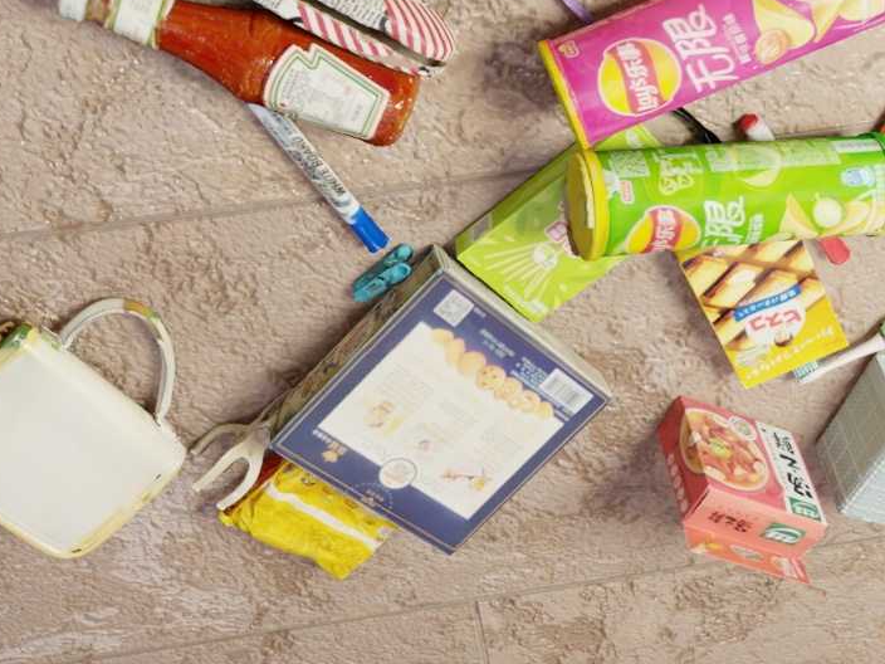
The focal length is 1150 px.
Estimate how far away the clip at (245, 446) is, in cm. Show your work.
Edge pixels: (292, 389), (192, 490)
Real span across the line of sight ~ 10.7 cm
Span in the image = sqrt((292 - 192)**2 + (490 - 389)**2) = 142 px
Depth = focal length * real span / span in the image = 1150 * 10.7 / 142 = 86.7 cm
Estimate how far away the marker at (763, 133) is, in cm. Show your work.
Edge pixels: (744, 114), (845, 262)
Real span across the line of sight ~ 12.6 cm
Span in the image = sqrt((845 - 744)**2 + (262 - 114)**2) = 179 px
Depth = focal length * real span / span in the image = 1150 * 12.6 / 179 = 80.9 cm
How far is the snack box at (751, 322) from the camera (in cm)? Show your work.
Edge pixels: (731, 246), (785, 374)
Real span across the line of sight ~ 10.3 cm
Span in the image = sqrt((785 - 731)**2 + (374 - 246)**2) = 139 px
Depth = focal length * real span / span in the image = 1150 * 10.3 / 139 = 85.2 cm
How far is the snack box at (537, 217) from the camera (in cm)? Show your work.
Edge pixels: (481, 280), (658, 140)
Real span across the line of sight ~ 15.7 cm
Span in the image = sqrt((658 - 481)**2 + (280 - 140)**2) = 226 px
Depth = focal length * real span / span in the image = 1150 * 15.7 / 226 = 79.9 cm
